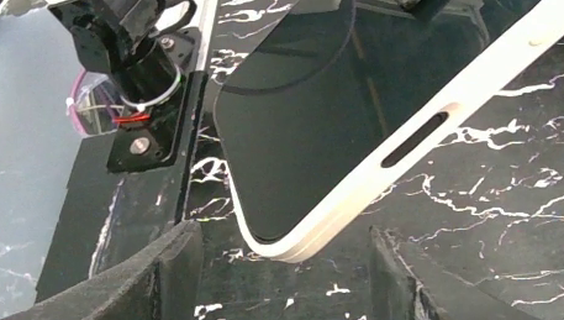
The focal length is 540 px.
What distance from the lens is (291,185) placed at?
13.9cm

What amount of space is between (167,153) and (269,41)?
13.73 inches

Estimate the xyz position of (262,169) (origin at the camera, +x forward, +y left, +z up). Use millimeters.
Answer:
(150, 5, -3)

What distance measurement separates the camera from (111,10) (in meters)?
0.455

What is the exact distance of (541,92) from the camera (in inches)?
16.46

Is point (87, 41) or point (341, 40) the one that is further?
point (87, 41)

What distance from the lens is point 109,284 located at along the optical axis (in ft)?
0.319

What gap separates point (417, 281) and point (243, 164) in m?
0.075

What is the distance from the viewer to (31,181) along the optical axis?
547 millimetres

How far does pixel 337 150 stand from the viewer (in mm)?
131

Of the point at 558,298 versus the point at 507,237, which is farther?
the point at 507,237

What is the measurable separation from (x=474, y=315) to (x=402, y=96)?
58 millimetres

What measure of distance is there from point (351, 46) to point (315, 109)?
1.9 centimetres

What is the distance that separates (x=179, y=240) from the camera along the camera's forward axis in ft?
0.410

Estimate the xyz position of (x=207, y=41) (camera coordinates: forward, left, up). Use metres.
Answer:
(0.605, 0.082, 0.132)

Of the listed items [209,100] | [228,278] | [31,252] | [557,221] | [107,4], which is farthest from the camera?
[209,100]

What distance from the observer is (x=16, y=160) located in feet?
1.892

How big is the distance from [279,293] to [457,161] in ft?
0.546

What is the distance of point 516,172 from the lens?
15.01 inches

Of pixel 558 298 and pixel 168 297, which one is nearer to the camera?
pixel 168 297

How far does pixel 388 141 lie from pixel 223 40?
0.498m

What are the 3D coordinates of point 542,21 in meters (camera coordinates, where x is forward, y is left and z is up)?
(0.105, -0.053, 0.028)

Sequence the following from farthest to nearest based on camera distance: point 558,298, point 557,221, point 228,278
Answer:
point 228,278 > point 557,221 > point 558,298
